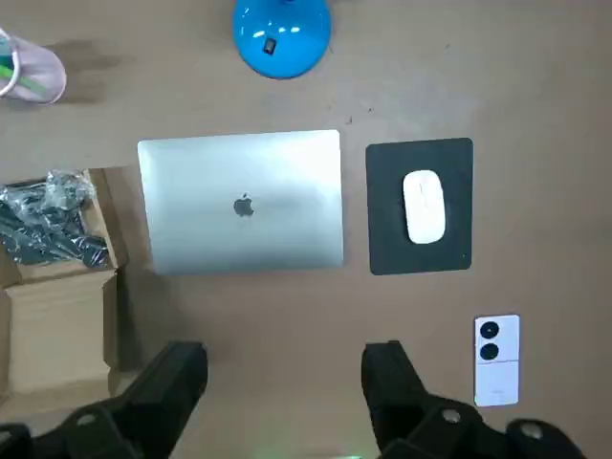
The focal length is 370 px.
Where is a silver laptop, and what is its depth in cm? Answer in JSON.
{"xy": [236, 203], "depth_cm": 57.4}
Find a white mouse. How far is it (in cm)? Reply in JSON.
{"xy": [424, 196], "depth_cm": 55.3}
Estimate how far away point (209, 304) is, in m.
0.61
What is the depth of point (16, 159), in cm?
56.6
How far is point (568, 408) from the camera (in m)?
0.65
